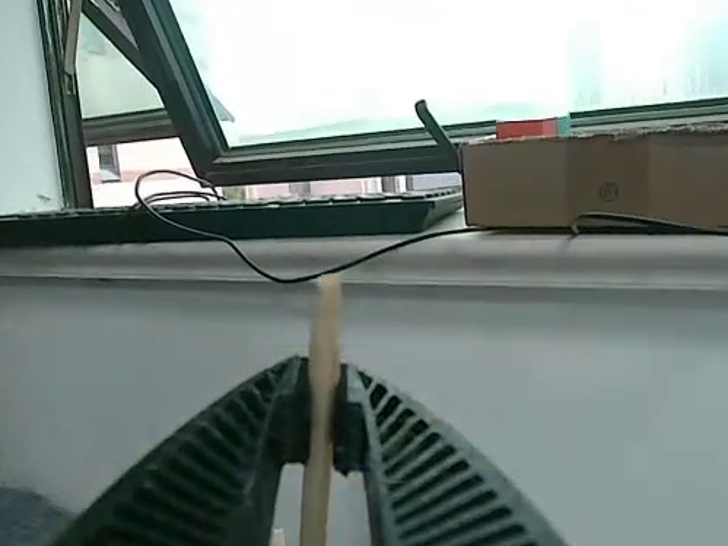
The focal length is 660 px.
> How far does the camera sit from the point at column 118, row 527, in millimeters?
85mm
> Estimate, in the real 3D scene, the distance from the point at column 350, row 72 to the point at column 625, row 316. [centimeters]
52.8cm
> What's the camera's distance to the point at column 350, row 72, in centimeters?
80.8cm
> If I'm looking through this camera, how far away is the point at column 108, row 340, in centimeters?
57.7cm
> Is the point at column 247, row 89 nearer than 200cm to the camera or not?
Yes
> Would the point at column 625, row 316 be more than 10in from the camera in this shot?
Yes
